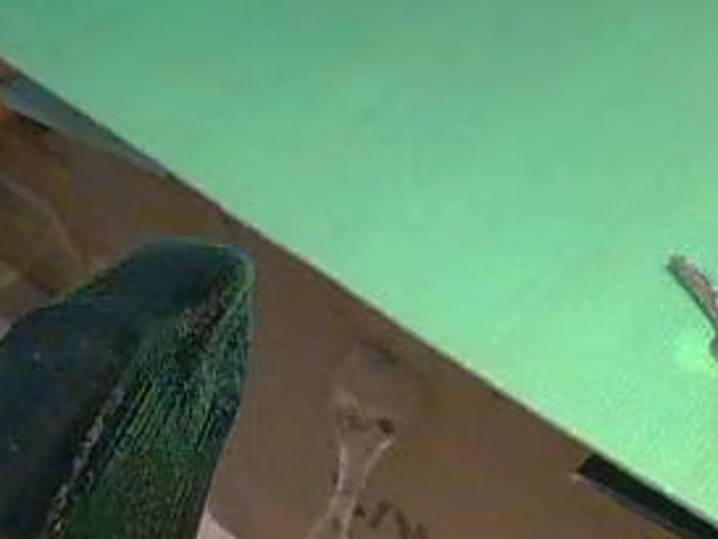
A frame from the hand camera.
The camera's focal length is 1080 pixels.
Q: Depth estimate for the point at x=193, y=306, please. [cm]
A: 8.7 centimetres
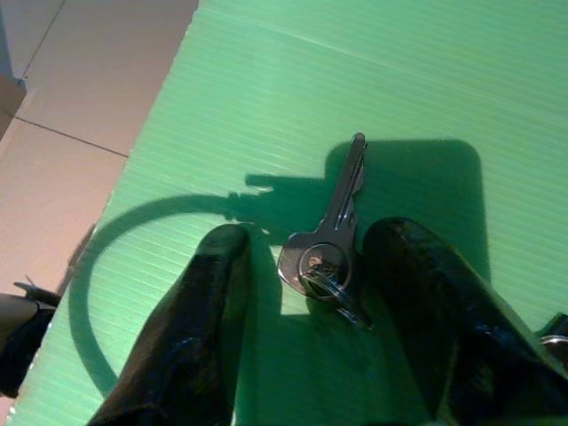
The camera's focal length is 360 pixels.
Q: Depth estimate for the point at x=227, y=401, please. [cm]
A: 7.1 centimetres
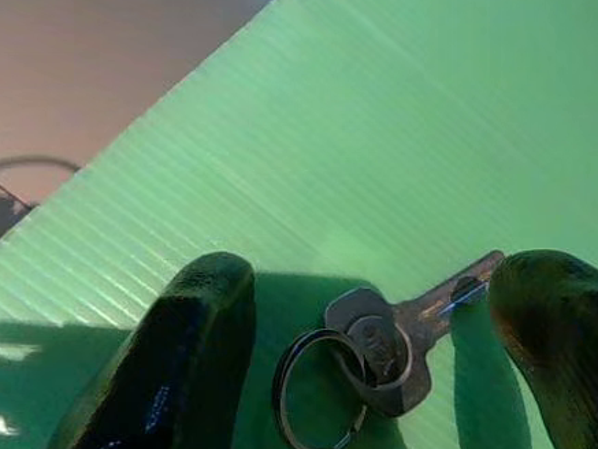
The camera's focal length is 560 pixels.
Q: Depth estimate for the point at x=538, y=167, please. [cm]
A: 13.7 centimetres
